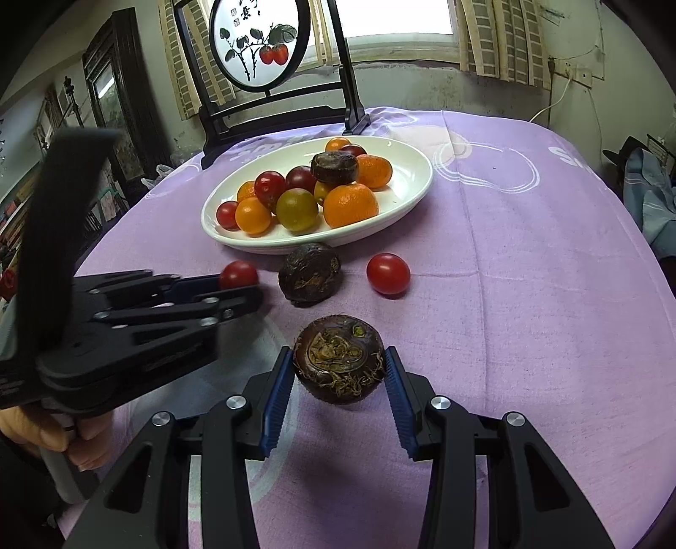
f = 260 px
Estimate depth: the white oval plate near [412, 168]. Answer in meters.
about 0.265 m
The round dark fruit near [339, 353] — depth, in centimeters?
about 10.7 cm
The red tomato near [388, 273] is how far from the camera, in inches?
about 6.6 in
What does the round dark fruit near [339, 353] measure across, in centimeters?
about 4.0 cm
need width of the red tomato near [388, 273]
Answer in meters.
about 0.030 m
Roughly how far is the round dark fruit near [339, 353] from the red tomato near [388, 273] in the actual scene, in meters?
about 0.079 m
